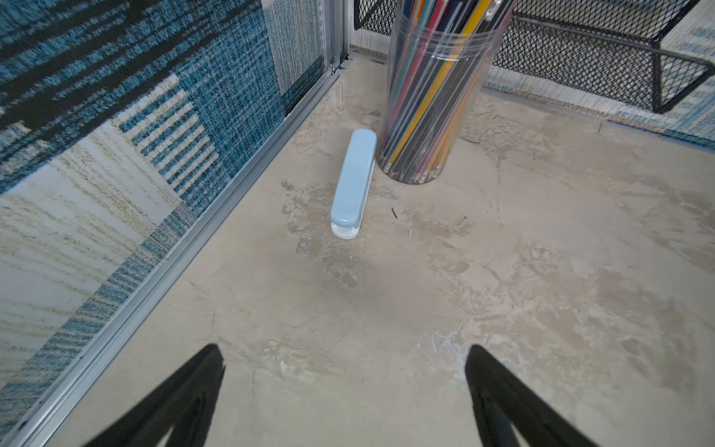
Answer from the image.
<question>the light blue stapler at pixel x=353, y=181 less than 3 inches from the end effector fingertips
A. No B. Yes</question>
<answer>A</answer>
